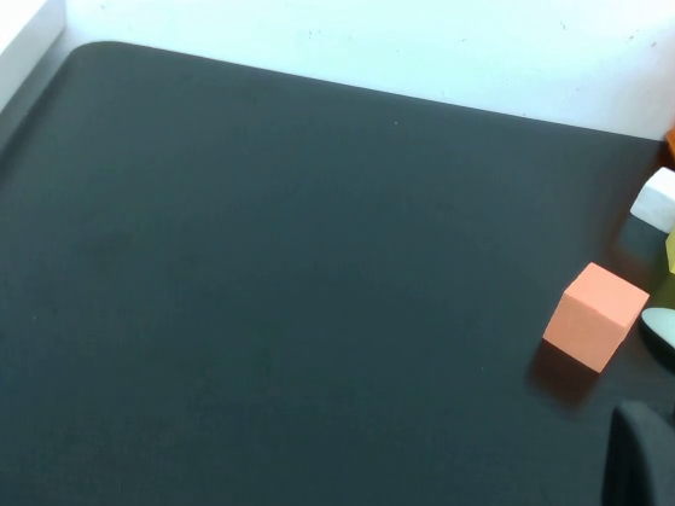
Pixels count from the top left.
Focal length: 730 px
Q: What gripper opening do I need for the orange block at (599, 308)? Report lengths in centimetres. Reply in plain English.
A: The true width of the orange block at (599, 308) is 3.8cm.
